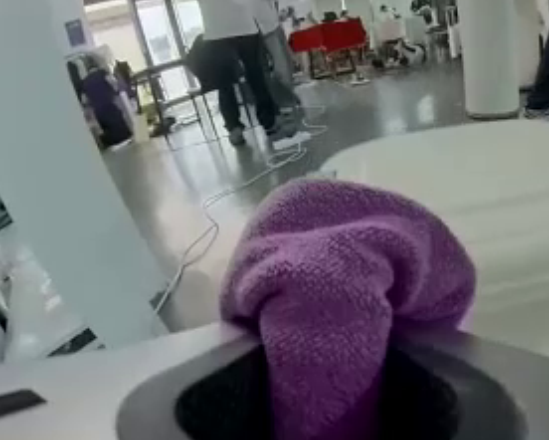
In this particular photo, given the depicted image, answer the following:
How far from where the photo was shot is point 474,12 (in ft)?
3.189

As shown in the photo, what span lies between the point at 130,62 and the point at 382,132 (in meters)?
5.716

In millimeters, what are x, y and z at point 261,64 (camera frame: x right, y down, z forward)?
(-120, -1075, 1939)

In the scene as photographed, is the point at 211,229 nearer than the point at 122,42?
Yes

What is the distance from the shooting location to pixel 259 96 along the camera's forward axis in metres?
2.050

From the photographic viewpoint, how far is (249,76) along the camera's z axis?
77.44 inches

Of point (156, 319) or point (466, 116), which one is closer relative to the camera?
point (156, 319)

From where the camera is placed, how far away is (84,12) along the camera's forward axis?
427.5 cm

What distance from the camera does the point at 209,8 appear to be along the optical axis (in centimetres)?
166.9

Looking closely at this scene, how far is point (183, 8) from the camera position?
5449 mm

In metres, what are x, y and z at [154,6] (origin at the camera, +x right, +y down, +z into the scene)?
(-2.633, -4.155, 5.120)

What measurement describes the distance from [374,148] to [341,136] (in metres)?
1.436

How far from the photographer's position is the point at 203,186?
157.3 cm

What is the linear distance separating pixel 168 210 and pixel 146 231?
0.176m

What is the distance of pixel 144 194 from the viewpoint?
1725 millimetres

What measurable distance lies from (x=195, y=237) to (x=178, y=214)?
29.1 centimetres

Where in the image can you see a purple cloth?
[341, 283]

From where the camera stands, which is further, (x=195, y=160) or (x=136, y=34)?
(x=136, y=34)
